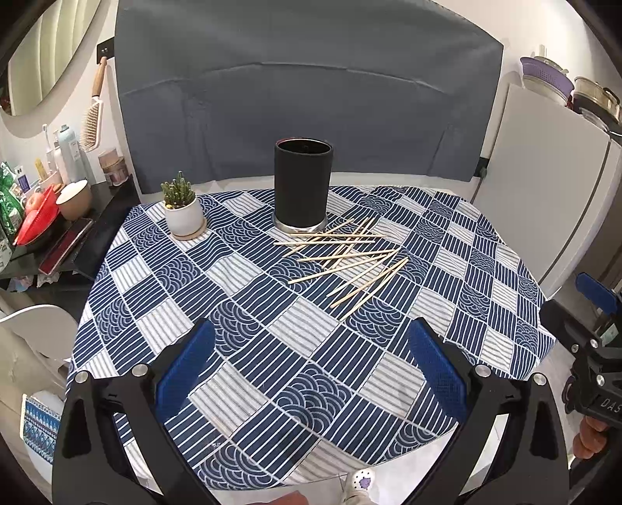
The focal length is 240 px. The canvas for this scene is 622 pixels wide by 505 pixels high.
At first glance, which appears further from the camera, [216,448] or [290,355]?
[290,355]

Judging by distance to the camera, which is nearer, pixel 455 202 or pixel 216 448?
pixel 216 448

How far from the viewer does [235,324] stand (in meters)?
0.312

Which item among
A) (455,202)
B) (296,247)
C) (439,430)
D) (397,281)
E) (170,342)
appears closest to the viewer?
(439,430)

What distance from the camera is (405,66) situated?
456 mm

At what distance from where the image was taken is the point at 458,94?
0.518m

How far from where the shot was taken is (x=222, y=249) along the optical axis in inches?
16.28

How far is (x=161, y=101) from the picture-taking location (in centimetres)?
40.9

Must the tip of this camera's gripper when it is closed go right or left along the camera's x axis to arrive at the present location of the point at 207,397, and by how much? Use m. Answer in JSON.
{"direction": "left", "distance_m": 0.122}

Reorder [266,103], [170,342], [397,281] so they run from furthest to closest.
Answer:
[266,103] → [397,281] → [170,342]

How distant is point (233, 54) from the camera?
379 millimetres

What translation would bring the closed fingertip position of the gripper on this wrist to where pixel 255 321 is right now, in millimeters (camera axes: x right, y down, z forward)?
(-75, 60, 188)

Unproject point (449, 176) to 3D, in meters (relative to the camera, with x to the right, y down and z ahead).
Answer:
(0.516, -0.285, 0.742)

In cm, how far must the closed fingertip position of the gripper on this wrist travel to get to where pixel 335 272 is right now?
27.0

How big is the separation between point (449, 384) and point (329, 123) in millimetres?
621

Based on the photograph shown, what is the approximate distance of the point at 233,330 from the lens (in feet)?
0.997

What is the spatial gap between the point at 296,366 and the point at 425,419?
184 mm

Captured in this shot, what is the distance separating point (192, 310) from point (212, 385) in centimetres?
12.0

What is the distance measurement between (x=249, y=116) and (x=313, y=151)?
211mm

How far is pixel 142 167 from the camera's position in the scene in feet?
1.671

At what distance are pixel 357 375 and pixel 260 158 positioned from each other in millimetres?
549

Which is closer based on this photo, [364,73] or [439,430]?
[439,430]

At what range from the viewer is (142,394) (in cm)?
5.1

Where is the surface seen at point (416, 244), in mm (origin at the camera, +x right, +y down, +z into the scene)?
(224, -18, 468)

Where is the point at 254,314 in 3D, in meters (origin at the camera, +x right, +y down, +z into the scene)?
(-0.078, 0.086, 0.327)

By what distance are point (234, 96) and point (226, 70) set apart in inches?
2.83

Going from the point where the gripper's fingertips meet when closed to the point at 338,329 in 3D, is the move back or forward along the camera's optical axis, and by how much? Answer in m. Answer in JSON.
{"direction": "forward", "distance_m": 0.189}
